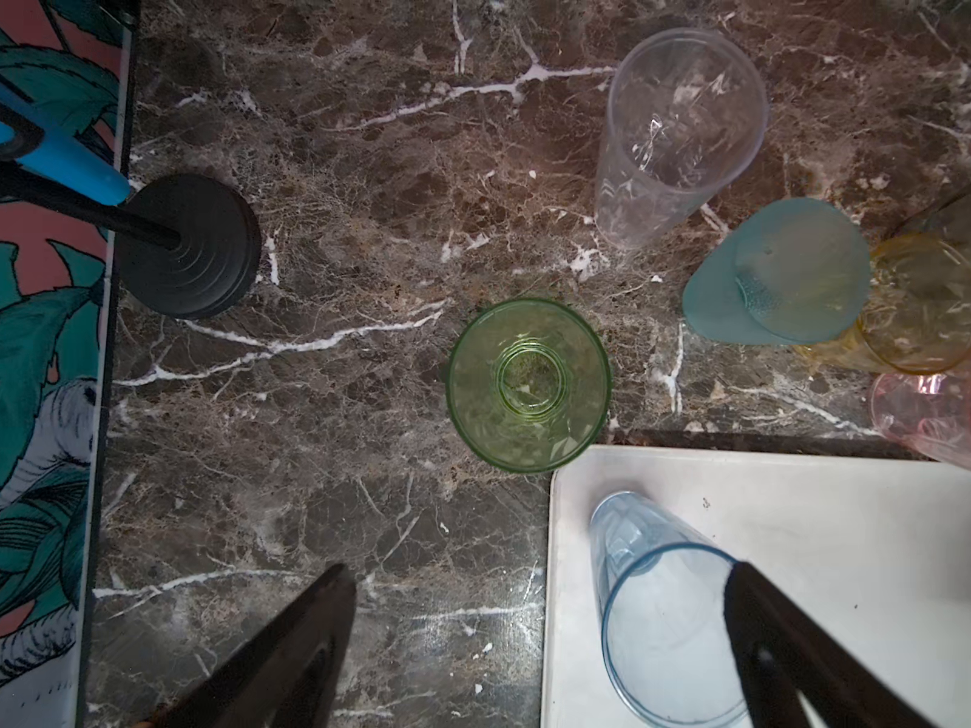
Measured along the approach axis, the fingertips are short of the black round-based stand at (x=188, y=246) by 10.5 in.
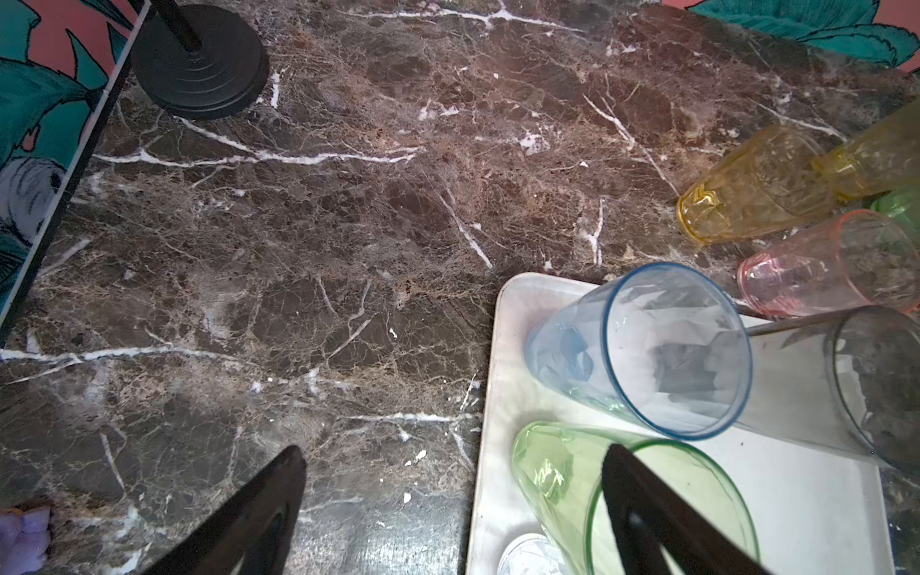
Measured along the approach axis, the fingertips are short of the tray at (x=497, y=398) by 5.6 in.
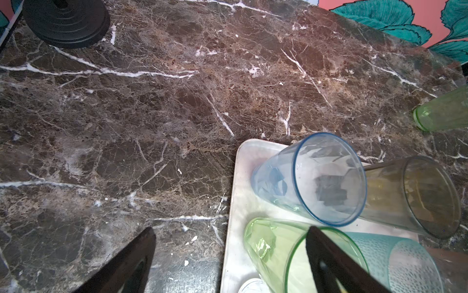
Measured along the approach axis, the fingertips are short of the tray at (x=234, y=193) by 5.6 in.
